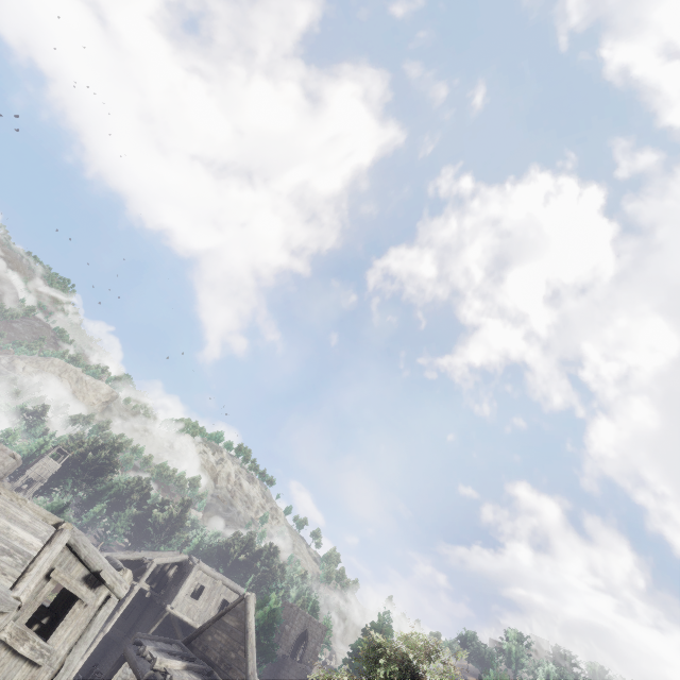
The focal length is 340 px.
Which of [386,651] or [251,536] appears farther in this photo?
[251,536]

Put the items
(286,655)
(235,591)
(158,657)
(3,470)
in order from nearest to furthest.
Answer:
1. (158,657)
2. (235,591)
3. (3,470)
4. (286,655)

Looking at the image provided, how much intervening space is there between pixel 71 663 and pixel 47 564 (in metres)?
2.90

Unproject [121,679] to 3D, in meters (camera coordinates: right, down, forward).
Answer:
(-14.33, 22.28, 22.31)

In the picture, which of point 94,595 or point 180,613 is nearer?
point 94,595

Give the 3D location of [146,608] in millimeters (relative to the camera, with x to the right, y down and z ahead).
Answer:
(-14873, 20577, 26078)

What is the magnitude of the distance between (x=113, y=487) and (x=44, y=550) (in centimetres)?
8296

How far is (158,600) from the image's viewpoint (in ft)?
81.6

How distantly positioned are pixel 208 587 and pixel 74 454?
69427 mm

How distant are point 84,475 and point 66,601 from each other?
238ft

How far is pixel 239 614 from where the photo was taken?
55.3 ft

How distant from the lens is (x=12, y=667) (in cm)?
808

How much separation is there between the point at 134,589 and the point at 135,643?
8845 millimetres

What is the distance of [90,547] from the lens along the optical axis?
9625mm

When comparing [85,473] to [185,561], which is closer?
[185,561]

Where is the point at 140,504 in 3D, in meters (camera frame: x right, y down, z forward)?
(-42.37, 34.91, 72.31)

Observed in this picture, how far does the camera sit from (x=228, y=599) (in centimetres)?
2583

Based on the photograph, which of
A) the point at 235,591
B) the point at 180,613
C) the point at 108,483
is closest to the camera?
the point at 180,613

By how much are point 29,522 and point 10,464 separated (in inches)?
1260

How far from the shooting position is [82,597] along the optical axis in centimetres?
912

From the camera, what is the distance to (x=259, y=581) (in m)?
72.1

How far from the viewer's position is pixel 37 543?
846cm

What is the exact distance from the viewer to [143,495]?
73.5 metres
